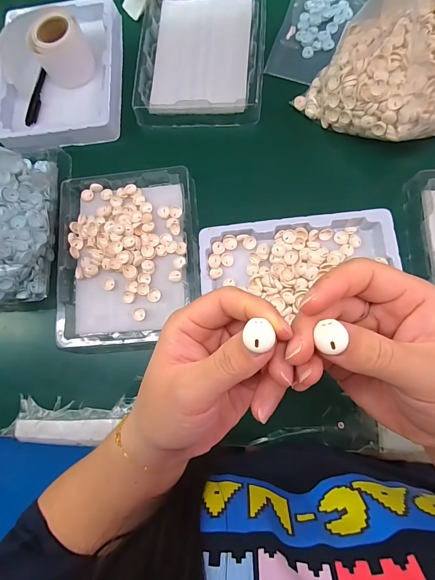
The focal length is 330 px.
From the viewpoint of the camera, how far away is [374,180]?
44.4 centimetres

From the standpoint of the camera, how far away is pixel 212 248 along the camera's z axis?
398 millimetres

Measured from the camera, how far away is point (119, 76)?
47.7 centimetres

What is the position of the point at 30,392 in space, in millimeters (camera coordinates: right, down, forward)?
(-232, 127, 406)

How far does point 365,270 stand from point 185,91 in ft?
1.355

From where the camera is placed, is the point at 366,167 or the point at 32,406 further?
the point at 366,167

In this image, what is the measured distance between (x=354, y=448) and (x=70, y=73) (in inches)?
23.76

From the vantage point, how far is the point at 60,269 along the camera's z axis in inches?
15.94

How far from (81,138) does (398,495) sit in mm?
527

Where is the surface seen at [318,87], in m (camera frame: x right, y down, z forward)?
(0.129, -0.257, 0.414)

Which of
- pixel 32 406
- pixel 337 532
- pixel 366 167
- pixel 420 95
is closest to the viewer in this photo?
pixel 337 532

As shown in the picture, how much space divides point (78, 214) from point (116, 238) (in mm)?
77

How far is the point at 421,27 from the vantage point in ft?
1.209

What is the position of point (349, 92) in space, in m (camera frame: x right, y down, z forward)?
(0.152, -0.227, 0.376)

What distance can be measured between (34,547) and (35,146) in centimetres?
45.5

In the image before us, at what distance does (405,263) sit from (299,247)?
0.126 m

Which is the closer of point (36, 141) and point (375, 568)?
point (375, 568)

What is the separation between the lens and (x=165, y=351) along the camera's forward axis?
0.184 meters

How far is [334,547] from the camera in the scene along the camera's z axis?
20.7 centimetres

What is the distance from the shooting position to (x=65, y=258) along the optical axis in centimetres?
40.8

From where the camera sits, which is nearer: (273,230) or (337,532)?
(337,532)

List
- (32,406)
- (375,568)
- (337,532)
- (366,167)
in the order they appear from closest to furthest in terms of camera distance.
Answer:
(375,568)
(337,532)
(32,406)
(366,167)

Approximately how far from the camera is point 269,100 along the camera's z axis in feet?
1.460
